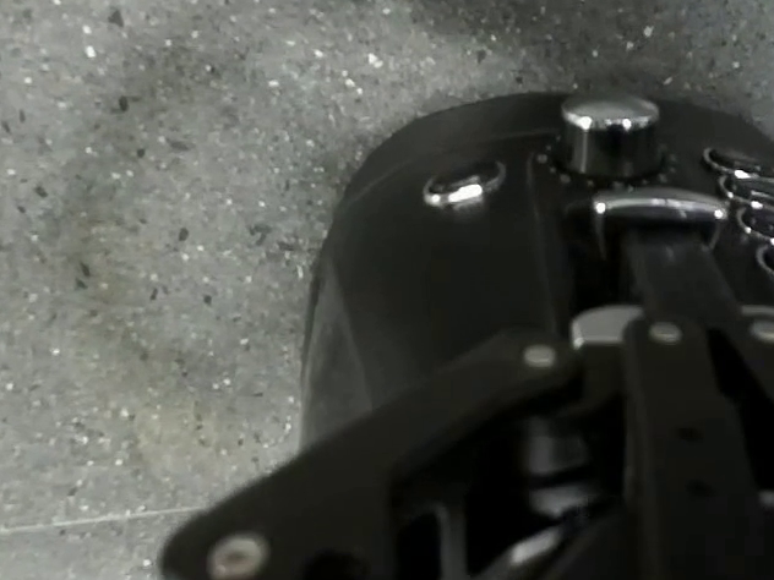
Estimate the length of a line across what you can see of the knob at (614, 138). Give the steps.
Real size: about 2.1 cm
Edge pixels: (562, 140), (655, 137)
Size in pixels = sqrt((655 - 562)^2 + (140 - 137)^2) = 93 px
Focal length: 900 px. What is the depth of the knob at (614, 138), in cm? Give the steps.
Distance = focal length * real size / size in pixels = 900 * 2.1 / 93 = 20.3 cm
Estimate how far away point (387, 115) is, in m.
0.27
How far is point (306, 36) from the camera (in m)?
0.26
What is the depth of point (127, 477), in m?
0.33
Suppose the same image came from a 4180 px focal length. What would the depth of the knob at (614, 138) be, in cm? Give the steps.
Distance = focal length * real size / size in pixels = 4180 * 2.1 / 93 = 94.4 cm
